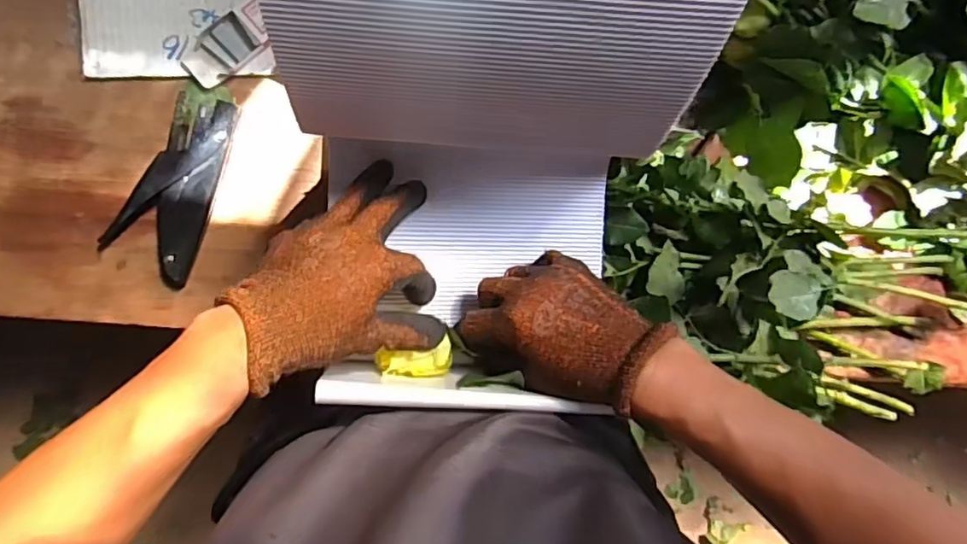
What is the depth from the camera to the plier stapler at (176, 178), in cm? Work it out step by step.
Edge pixels: (237, 106), (157, 260)
Physical size across the line of sight ≈ 14.7 cm
Apparent size = √((237 - 157)² + (260 - 106)²) = 174 px
Focal length ≈ 580 px
Depth = focal length · physical size / apparent size = 580 · 14.7 / 174 = 49.0 cm
